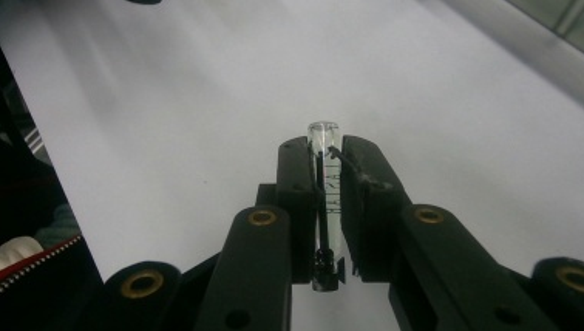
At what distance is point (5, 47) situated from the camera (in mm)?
231

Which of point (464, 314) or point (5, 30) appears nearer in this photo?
point (464, 314)

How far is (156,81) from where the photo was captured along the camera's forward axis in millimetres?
177

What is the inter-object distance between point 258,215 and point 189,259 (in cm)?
8.7

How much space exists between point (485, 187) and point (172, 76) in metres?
0.152

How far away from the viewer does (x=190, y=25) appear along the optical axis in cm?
17.9

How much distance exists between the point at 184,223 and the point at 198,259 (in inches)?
0.69

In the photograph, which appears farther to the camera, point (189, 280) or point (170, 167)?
point (170, 167)

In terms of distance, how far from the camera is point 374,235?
7.8cm

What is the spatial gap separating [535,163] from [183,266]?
14.2 centimetres

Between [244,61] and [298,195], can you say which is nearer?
[298,195]

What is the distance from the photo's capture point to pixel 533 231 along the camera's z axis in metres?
0.107

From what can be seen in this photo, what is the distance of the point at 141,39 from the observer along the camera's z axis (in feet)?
0.620

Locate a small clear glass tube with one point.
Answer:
(325,197)

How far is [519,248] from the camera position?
0.107m

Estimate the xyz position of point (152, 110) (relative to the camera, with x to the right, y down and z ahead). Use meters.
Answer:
(-0.071, -0.028, 0.174)

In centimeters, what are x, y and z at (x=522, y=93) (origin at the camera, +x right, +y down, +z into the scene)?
(8.3, -2.6, 11.8)

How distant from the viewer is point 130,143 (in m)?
0.173
